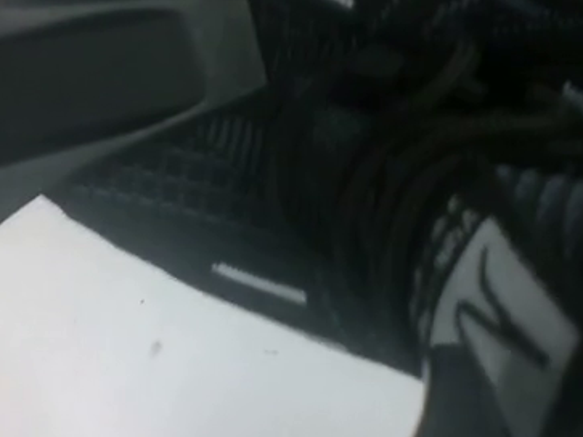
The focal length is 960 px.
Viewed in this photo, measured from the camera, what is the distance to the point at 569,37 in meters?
0.174

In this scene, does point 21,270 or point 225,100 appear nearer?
point 225,100

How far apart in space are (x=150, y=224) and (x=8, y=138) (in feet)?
0.119

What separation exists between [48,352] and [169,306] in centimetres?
9.1

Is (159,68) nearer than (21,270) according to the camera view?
Yes

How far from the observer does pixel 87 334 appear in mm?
576

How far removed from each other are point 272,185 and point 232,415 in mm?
325

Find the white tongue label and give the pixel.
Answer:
(500,302)

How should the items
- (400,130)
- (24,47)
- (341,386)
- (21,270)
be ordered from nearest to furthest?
(400,130) < (24,47) < (341,386) < (21,270)

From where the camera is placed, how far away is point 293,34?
0.202 m

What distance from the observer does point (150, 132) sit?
21.3 centimetres

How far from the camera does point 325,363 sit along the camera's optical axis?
49.1cm

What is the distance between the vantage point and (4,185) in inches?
8.51

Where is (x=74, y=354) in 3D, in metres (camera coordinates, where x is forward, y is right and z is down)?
(0.578, -0.129, 0.081)

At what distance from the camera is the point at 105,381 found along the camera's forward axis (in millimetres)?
561

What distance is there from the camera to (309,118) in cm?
19.9

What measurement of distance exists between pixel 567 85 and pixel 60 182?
112 mm

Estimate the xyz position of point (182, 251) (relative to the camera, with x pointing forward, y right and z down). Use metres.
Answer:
(0.225, -0.025, 0.008)
